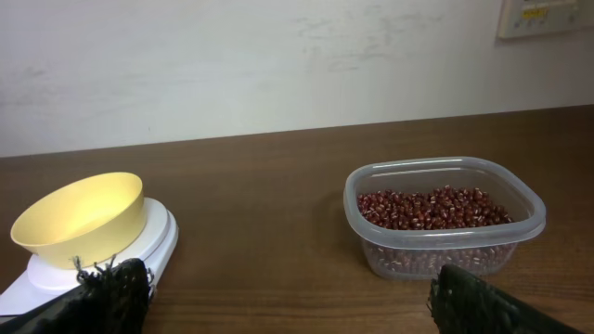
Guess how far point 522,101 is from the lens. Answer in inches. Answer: 22.7in
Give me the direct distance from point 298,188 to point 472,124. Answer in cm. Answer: 36.2cm
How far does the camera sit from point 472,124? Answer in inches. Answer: 21.9in
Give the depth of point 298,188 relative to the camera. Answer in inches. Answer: 17.4in
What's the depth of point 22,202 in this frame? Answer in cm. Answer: 50.0cm
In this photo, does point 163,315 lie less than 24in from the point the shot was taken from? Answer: yes
